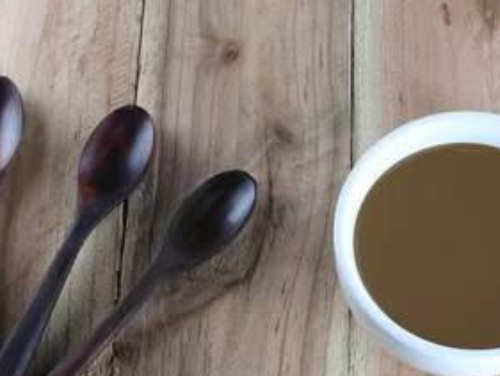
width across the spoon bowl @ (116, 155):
0.023 m
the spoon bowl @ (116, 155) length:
0.039 m
